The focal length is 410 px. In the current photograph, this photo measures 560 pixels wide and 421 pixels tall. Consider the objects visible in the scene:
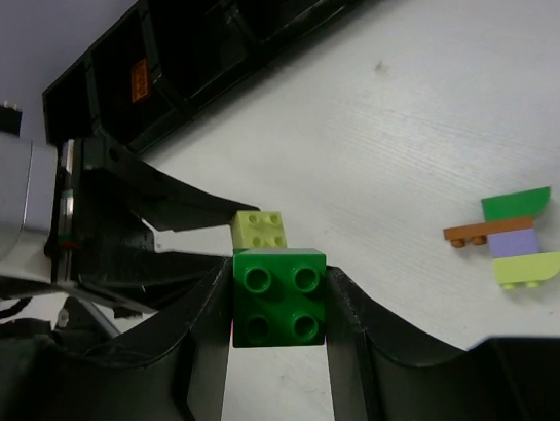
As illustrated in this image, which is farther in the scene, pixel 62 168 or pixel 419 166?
pixel 419 166

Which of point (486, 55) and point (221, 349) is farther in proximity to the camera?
point (486, 55)

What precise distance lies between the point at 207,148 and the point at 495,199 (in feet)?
1.15

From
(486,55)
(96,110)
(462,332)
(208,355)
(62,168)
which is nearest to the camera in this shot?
(208,355)

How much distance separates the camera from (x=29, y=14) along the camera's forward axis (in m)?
0.60

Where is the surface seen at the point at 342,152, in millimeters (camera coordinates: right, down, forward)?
(65, -60, 425)

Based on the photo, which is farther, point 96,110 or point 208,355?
point 96,110

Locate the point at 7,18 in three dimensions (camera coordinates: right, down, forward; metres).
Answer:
(-0.395, -0.279, 0.583)

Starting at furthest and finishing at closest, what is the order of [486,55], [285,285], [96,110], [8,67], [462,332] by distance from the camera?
[8,67] → [96,110] → [486,55] → [462,332] → [285,285]

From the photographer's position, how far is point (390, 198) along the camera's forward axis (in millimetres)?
388

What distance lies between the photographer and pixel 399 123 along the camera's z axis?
1.301ft

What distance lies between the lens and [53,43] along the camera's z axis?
639mm

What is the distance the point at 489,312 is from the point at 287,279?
0.26 meters

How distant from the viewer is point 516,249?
0.30m

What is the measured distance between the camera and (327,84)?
17.67 inches

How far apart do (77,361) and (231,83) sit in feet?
1.56

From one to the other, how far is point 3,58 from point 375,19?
0.54 m

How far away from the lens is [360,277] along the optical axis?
0.39 metres

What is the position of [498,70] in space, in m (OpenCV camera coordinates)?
(0.193, -0.123, 0.356)

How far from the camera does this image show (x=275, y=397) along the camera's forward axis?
0.41 m

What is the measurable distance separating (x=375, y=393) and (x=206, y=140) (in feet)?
1.63

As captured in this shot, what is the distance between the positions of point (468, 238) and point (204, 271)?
0.21m

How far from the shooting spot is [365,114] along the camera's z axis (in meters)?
0.42
